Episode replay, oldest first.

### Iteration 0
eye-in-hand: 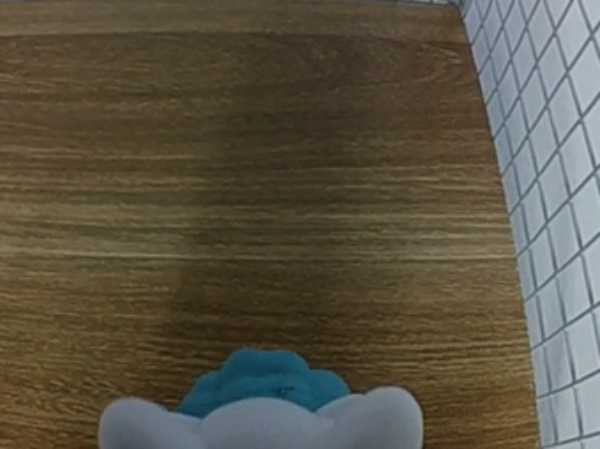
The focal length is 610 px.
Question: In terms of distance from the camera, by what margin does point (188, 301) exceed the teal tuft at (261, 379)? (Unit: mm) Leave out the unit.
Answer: 47

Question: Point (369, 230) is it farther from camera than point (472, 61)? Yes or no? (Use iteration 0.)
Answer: no


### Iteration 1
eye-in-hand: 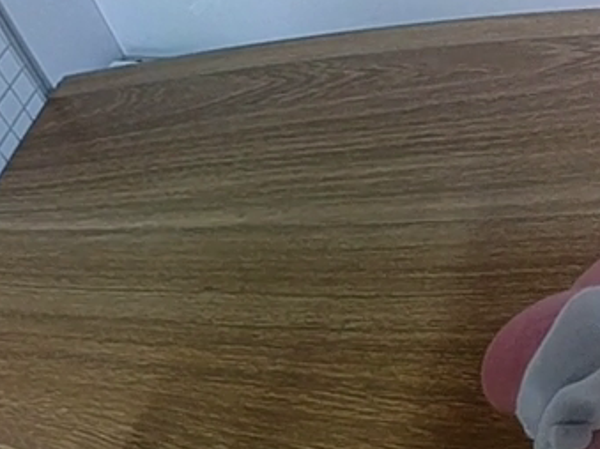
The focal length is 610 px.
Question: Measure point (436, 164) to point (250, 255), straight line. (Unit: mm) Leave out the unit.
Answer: 57

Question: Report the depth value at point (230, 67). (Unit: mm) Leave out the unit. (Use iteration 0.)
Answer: 178

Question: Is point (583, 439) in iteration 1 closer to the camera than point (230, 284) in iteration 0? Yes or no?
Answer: yes


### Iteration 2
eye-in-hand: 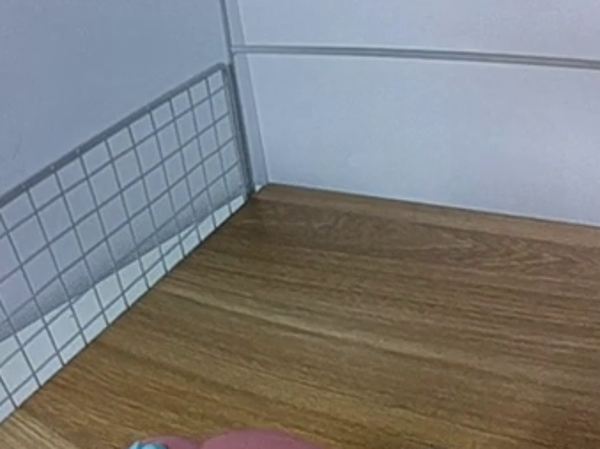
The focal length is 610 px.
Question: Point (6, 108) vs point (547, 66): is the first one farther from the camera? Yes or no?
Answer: no

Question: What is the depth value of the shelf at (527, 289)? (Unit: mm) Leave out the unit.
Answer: 207

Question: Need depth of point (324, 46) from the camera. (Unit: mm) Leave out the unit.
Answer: 248

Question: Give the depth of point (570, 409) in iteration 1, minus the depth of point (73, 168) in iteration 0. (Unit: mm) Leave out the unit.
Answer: -87

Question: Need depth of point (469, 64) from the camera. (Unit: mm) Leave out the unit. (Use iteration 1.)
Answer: 189

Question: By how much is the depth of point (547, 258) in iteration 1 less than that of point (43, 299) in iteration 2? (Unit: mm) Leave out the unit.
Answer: 55

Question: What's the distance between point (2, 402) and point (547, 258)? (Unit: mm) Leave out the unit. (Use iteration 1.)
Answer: 151

